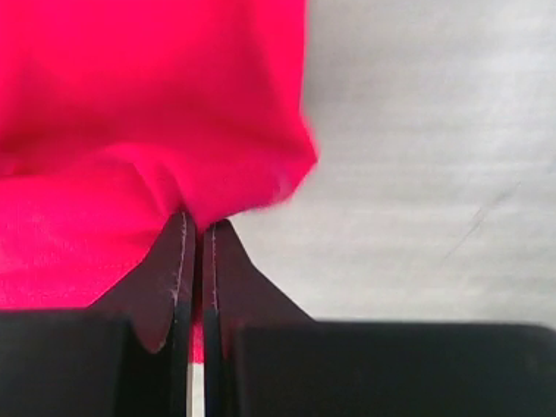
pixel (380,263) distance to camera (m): 0.224
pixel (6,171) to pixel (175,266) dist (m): 0.134
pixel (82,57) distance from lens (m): 0.196
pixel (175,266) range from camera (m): 0.106
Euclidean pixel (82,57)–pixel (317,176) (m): 0.095
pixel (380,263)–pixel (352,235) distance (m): 0.015
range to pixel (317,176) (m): 0.212
